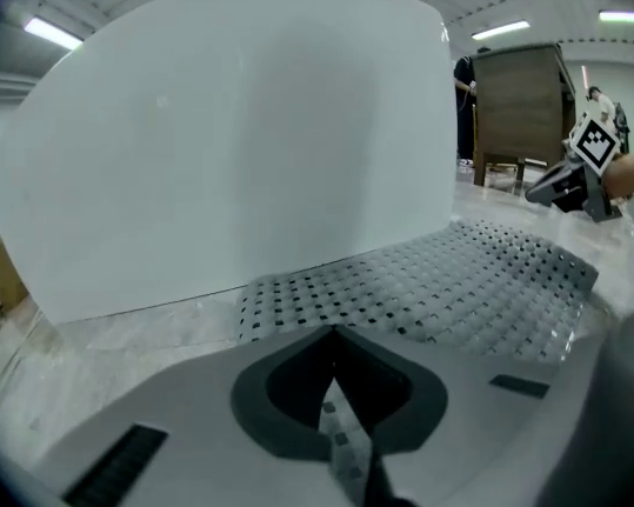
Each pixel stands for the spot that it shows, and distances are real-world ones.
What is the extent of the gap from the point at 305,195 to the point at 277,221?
67 millimetres

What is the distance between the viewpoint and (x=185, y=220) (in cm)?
26.3

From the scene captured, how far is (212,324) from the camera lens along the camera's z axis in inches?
10.43

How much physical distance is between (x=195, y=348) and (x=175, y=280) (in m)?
0.152

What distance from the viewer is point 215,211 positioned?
270 mm

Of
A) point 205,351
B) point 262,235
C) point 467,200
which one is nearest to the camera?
point 205,351

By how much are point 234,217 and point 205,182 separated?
0.240 ft

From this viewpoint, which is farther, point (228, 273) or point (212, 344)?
point (228, 273)

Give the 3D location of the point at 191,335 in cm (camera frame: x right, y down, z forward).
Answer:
(-20.4, 13.5, 24.5)

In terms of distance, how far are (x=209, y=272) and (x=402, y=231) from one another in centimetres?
41.4

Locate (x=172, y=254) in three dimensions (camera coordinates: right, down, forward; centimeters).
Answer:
(-26.7, 0.6, 28.1)

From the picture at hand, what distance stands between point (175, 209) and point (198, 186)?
58 mm

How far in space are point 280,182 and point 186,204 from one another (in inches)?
6.36

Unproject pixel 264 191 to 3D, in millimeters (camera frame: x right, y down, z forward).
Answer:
(-88, -101, 276)

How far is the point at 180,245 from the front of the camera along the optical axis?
10.94 inches

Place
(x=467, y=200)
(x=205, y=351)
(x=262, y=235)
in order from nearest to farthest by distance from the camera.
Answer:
(x=205, y=351)
(x=262, y=235)
(x=467, y=200)

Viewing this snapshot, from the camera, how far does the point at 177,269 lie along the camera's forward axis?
0.295 metres

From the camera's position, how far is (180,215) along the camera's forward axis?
0.844 feet

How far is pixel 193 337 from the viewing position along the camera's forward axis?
0.244 metres

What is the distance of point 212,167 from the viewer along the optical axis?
239 millimetres

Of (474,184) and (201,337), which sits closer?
(201,337)

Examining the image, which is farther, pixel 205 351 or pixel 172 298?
pixel 172 298

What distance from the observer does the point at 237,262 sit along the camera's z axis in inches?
12.53
